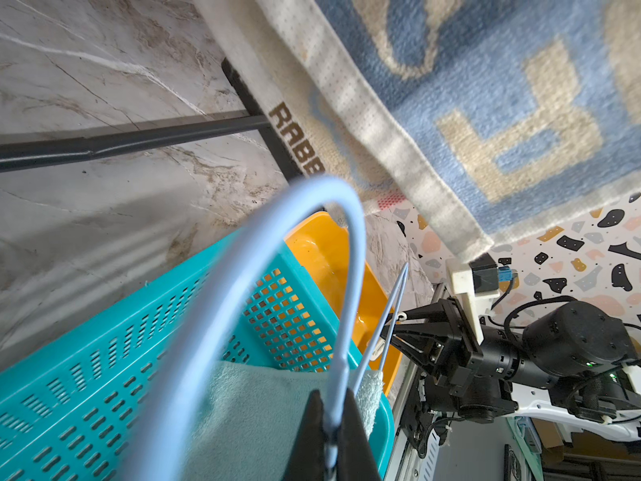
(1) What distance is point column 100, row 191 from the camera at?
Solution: 27.1 cm
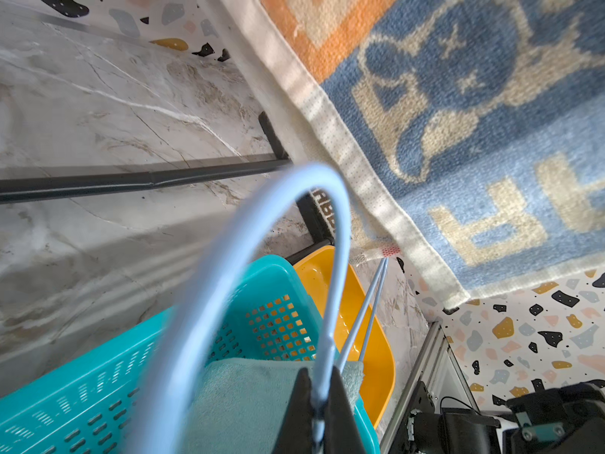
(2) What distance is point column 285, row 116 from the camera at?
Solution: 14.4 cm
